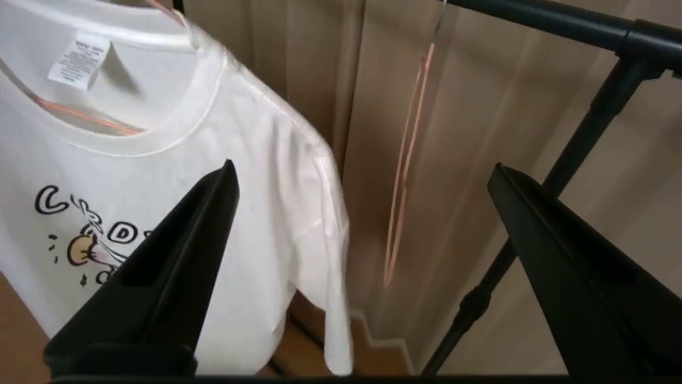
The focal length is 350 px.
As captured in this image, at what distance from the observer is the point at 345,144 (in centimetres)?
90.2
